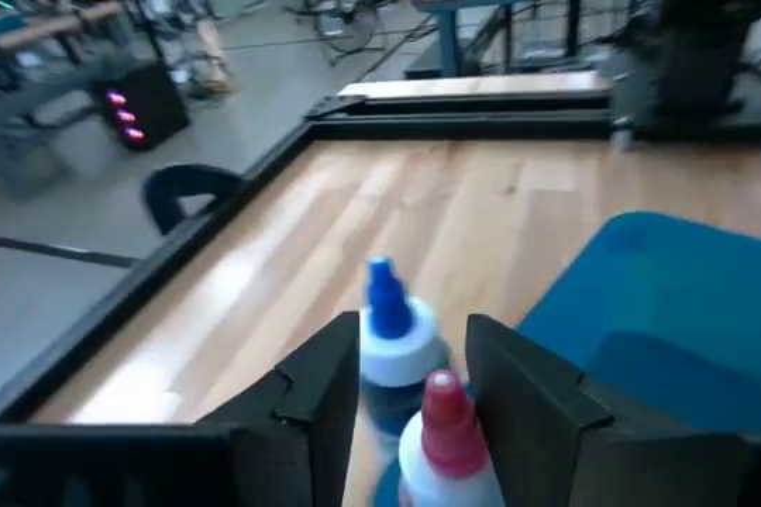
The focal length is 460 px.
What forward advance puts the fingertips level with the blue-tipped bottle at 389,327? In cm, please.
Approx. 2.1 cm.
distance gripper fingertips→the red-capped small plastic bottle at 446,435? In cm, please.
Distance is 2.8 cm.
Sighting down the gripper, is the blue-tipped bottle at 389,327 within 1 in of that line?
Yes
